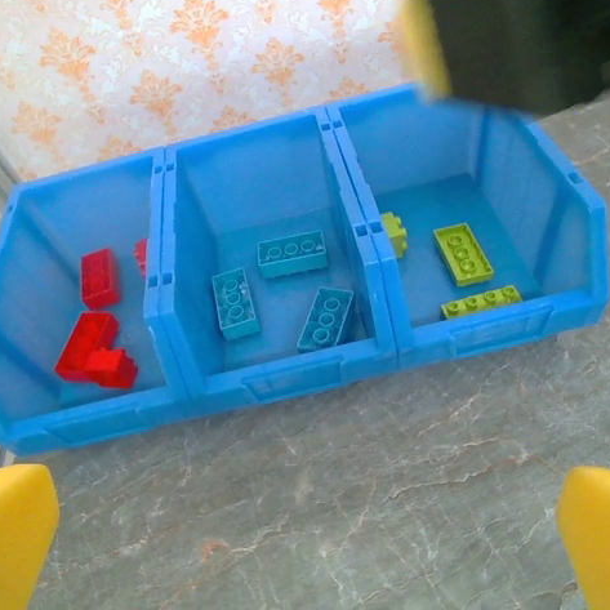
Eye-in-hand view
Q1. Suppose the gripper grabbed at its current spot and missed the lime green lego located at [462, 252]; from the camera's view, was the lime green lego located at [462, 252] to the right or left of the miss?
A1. right

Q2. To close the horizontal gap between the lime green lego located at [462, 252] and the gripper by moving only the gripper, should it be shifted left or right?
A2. right

